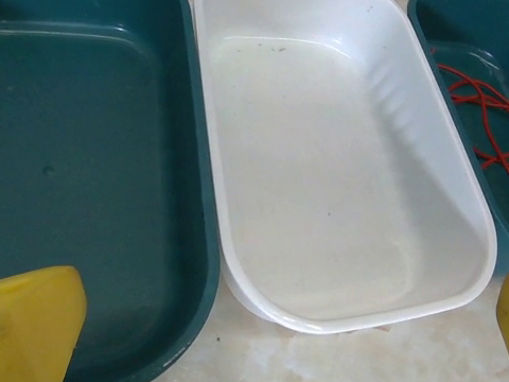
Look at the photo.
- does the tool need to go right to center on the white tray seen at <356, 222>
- yes
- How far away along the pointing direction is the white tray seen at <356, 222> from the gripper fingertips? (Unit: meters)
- Still 0.166 meters.
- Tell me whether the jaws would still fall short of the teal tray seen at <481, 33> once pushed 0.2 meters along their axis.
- yes
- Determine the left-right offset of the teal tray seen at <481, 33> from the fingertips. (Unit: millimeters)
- Approximately 187 millimeters right.
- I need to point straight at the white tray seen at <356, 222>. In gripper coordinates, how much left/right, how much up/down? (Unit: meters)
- It's 0.046 meters right and 0.108 meters down.
